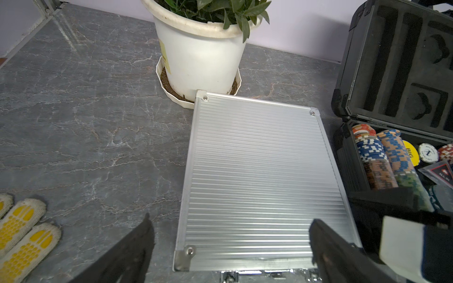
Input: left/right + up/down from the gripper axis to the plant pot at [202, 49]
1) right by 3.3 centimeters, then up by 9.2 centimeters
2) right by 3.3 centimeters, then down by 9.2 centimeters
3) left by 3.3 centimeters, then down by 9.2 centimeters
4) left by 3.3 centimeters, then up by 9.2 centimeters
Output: 4
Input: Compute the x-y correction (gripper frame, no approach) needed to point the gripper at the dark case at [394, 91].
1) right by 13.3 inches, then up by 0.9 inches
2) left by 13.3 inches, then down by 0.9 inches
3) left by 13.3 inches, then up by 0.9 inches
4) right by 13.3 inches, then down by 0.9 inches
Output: 1
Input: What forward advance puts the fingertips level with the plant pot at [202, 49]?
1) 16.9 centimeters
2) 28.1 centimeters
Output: 1
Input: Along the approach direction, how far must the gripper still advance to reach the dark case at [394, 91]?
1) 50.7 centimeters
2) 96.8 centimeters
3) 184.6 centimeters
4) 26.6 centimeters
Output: 4
